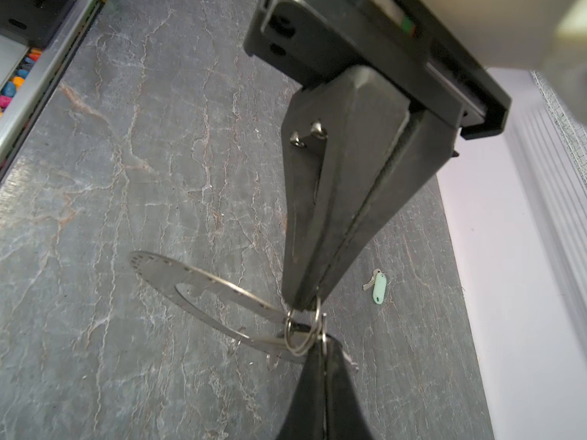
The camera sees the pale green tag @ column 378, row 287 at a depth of 40.5cm.
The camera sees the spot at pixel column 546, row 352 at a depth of 42.7cm.
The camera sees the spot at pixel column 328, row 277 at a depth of 9.7cm.
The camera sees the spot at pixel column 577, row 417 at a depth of 38.0cm.
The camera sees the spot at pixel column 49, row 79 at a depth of 26.4cm.
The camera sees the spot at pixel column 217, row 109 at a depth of 35.3cm.
